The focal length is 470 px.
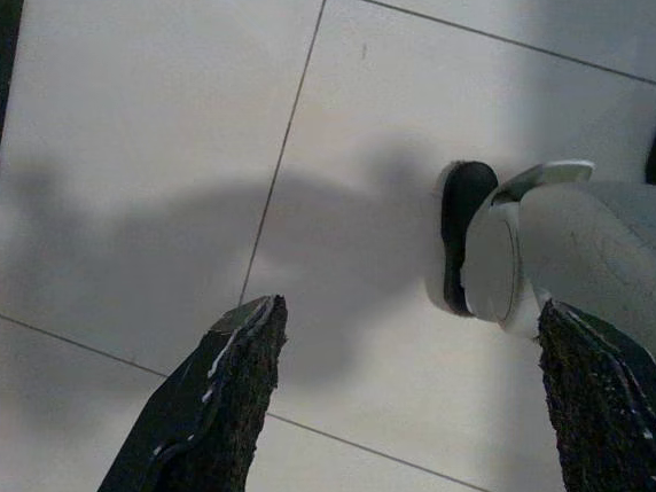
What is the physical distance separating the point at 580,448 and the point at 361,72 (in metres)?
0.553

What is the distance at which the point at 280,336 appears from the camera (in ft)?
0.380

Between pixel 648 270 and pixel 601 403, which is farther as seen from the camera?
pixel 648 270

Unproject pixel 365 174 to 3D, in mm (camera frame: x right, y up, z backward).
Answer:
(48, 91, -593)

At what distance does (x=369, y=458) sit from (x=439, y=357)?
0.178m

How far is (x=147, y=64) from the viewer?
0.605m

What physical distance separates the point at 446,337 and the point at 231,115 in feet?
1.327

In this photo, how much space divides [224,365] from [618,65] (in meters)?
0.636

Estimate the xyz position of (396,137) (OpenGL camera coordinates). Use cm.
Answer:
(8.7, 13.8, -58.2)

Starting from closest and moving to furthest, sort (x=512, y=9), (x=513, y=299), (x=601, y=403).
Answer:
(x=601, y=403), (x=513, y=299), (x=512, y=9)

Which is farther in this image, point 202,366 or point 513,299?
point 513,299

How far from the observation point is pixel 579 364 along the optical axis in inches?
3.49

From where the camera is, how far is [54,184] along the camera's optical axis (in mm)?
641

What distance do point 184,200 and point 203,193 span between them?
2.9 centimetres

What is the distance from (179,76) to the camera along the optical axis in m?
0.604

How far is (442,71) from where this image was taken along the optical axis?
565 mm

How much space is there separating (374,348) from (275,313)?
0.530 meters

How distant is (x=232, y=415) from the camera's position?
82 millimetres

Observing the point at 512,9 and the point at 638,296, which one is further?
the point at 512,9

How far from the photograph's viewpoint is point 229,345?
0.290 ft

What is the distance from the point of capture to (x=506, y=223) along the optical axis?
0.294 m

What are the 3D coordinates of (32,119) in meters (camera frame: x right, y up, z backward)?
(-0.397, 0.170, -0.631)

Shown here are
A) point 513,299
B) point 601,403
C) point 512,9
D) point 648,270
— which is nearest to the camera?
point 601,403
